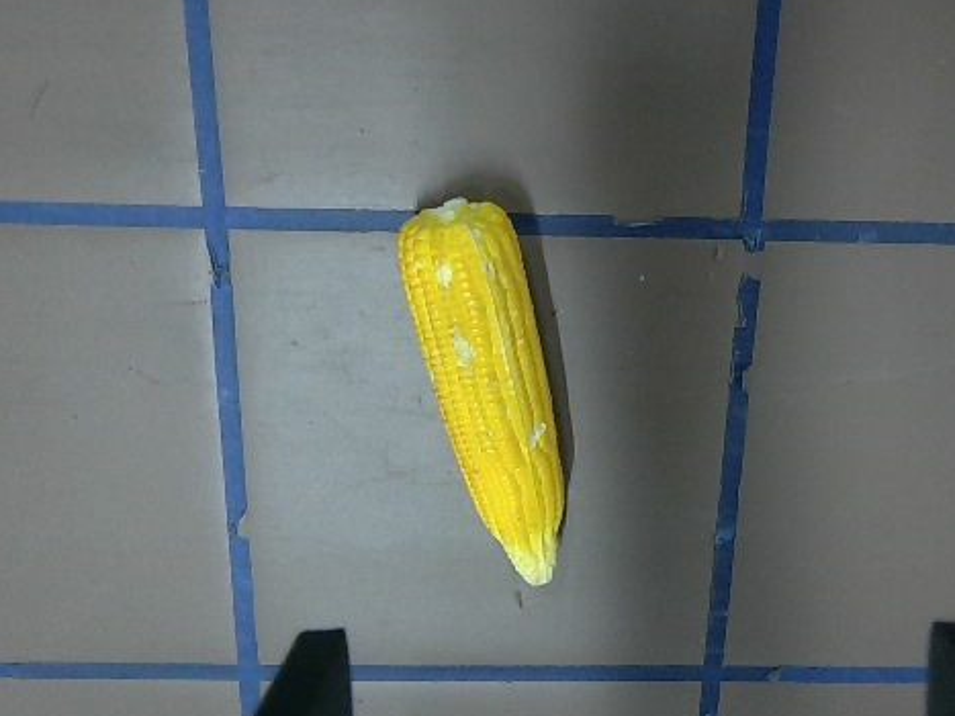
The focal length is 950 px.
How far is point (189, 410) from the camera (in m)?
0.437
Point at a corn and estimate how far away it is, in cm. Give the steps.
Location: (459, 252)
Endpoints: (439, 405), (547, 380)
Apparent size = sqrt((547 - 439)^2 + (405 - 380)^2) = 111 px
Actual size ≈ 4.7 cm
Depth = focal length * actual size / apparent size = 950 * 4.7 / 111 = 40.2 cm
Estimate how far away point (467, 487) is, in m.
0.453
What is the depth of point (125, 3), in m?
0.383
